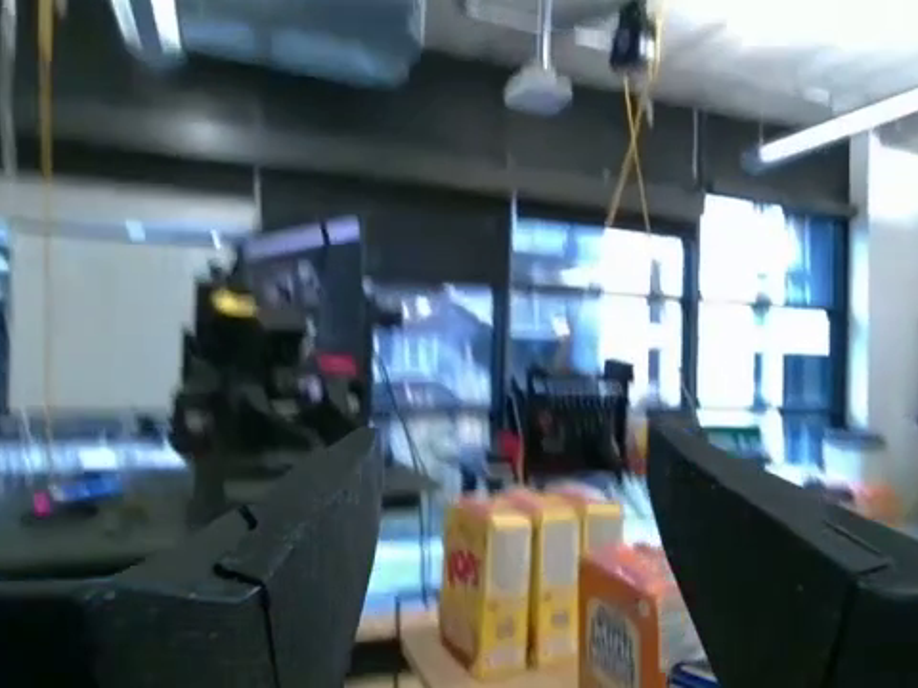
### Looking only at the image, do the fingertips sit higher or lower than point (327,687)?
Higher.

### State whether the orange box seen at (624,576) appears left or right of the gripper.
Right.

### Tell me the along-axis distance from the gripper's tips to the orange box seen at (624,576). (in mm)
About 191 mm.

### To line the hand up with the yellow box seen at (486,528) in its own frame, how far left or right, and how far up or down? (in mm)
Right: 6 mm, then down: 242 mm.

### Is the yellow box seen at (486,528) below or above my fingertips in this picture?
Below.

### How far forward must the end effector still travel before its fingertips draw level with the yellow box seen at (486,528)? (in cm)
About 29.7 cm.

